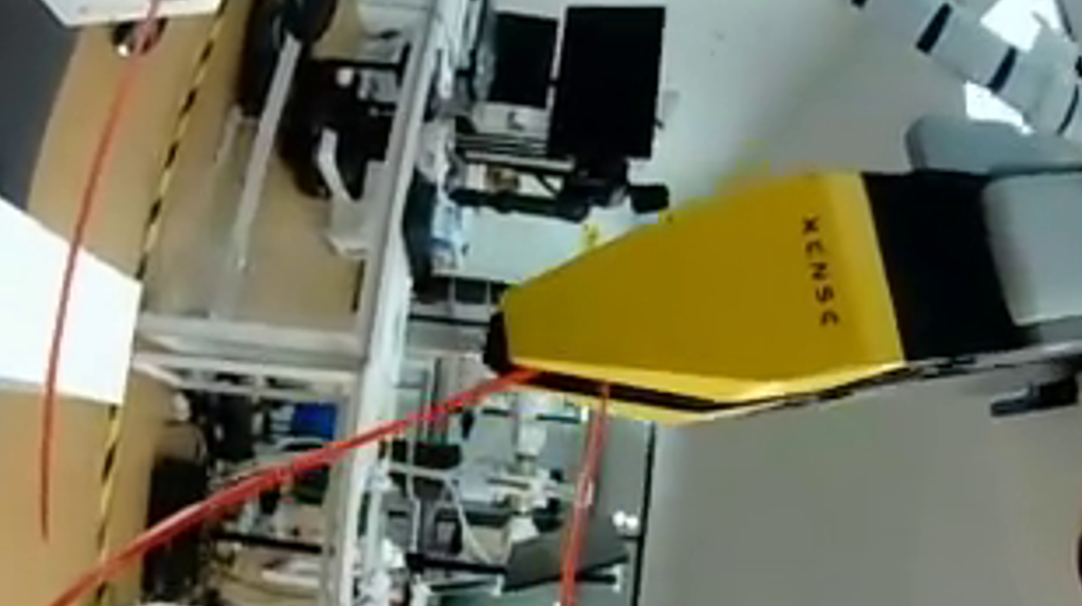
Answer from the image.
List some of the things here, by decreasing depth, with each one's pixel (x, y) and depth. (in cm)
black monitor: [519, 71]; 237.0 cm
black monitor: [604, 106]; 230.7 cm
black monitor: [537, 562]; 215.6 cm

